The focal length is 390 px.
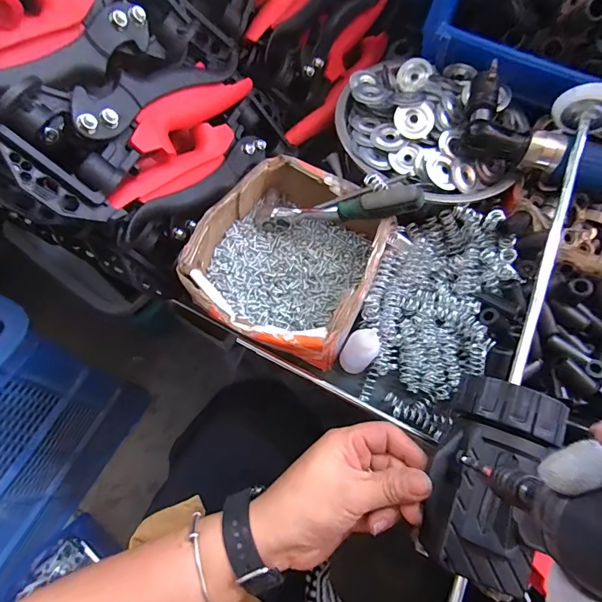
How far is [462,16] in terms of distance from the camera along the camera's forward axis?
1.219 ft

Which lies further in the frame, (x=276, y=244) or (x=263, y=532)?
(x=276, y=244)

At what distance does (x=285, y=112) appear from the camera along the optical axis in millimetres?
405

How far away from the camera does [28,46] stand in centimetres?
23.6

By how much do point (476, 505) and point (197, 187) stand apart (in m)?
0.30

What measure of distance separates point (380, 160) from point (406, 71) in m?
0.12

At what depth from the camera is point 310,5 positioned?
39.0cm

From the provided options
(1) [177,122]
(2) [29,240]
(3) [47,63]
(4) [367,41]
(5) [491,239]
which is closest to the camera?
(3) [47,63]

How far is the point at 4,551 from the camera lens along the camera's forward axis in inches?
22.94

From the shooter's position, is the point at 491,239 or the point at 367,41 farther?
the point at 367,41

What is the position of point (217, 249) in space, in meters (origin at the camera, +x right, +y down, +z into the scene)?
(-0.075, -0.046, 0.348)

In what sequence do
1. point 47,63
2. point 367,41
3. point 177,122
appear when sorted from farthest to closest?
point 367,41
point 177,122
point 47,63

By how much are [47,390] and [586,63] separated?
711 mm

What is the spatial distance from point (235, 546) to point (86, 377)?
0.45 m

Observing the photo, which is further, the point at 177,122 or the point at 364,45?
the point at 364,45

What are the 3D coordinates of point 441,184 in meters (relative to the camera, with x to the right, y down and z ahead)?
(0.122, -0.102, 0.340)

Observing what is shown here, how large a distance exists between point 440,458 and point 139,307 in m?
0.58

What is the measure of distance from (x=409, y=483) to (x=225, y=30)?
408 mm

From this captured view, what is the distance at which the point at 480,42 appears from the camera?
357mm

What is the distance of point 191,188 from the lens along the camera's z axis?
1.018 ft

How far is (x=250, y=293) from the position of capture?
0.35 metres

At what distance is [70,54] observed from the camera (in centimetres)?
25.1

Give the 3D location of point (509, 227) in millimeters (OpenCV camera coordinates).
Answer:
(168, -59, 315)
